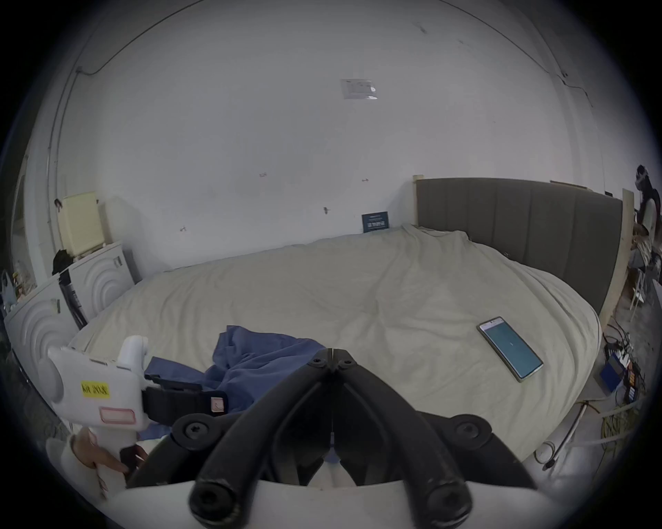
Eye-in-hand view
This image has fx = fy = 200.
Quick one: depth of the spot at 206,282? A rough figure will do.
76 centimeters
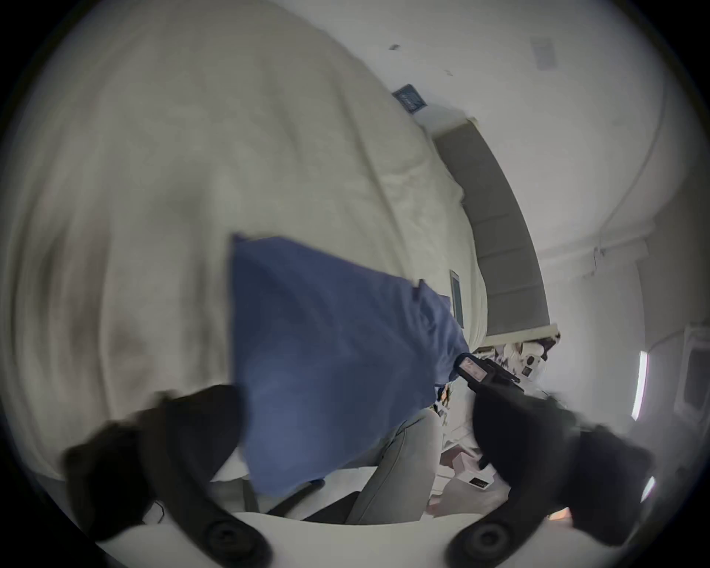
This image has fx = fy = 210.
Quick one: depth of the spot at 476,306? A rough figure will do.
69 centimeters
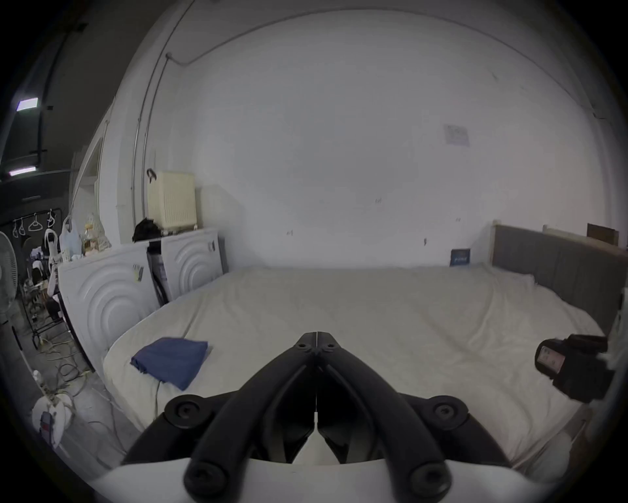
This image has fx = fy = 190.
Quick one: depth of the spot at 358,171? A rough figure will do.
118 centimeters
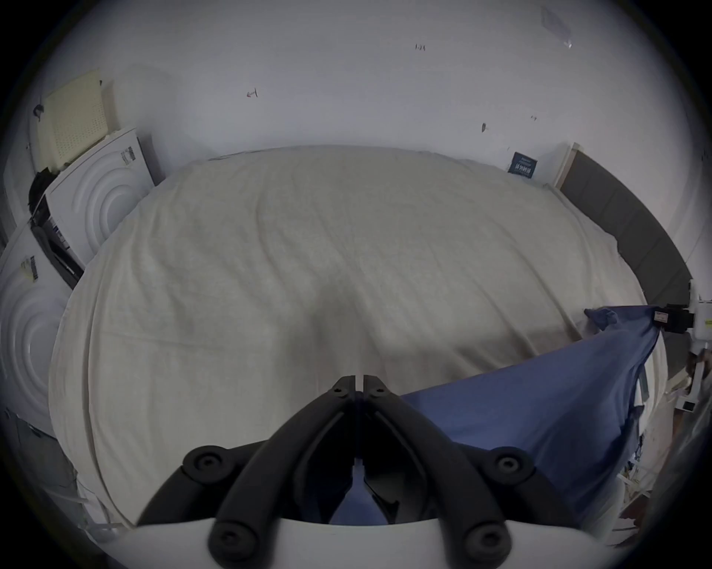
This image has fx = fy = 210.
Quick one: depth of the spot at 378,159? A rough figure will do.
60 centimeters
